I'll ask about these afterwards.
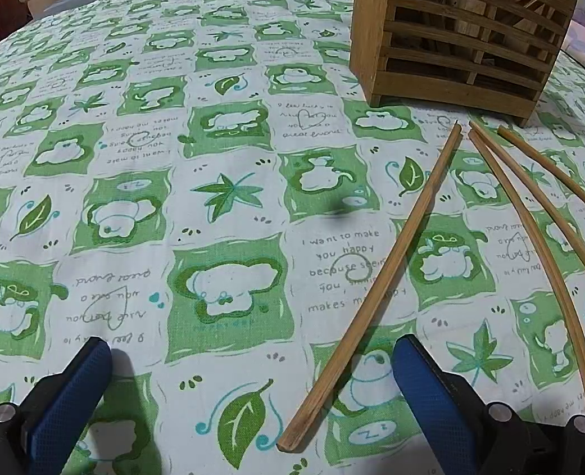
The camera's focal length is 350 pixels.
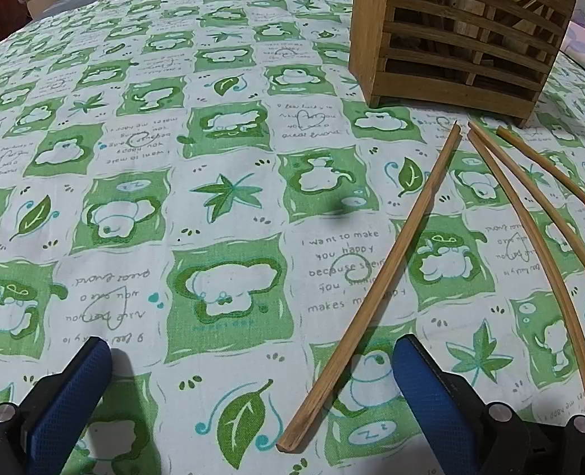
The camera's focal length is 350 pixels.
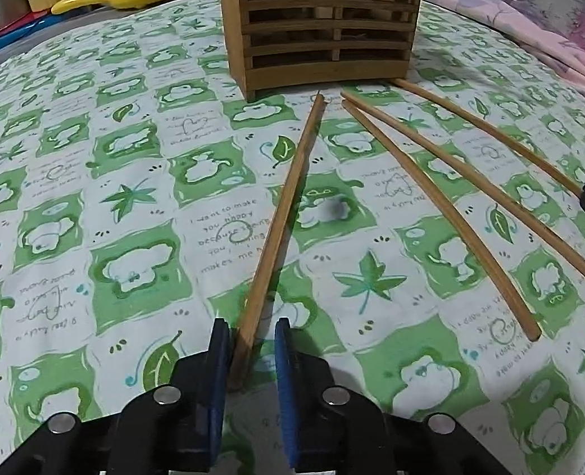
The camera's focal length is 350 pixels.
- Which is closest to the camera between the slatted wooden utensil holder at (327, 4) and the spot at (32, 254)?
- the spot at (32, 254)
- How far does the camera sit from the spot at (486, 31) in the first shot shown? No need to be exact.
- 161 mm
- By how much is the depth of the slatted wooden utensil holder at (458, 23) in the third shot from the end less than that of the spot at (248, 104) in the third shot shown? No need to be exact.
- 67 mm
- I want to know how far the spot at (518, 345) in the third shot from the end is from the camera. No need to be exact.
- 119 mm
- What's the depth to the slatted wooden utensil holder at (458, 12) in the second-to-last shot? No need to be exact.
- 154 mm
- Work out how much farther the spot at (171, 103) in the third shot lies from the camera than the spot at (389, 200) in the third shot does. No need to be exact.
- 51 mm
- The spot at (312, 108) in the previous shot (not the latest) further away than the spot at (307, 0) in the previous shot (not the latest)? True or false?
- false
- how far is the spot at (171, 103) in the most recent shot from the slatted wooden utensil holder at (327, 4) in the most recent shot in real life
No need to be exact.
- 133 mm
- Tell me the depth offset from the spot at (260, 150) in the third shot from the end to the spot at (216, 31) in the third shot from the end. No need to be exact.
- 95 mm
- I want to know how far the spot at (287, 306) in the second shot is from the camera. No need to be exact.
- 123 mm
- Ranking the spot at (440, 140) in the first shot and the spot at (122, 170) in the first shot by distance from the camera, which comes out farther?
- the spot at (440, 140) in the first shot
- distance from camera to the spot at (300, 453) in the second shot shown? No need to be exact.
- 93 mm
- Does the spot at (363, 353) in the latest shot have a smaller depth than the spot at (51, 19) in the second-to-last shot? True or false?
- true
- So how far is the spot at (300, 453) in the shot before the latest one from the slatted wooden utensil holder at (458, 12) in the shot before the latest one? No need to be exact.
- 228 mm
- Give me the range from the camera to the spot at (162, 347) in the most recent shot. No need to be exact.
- 121 mm
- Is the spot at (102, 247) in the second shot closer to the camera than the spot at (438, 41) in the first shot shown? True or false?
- true
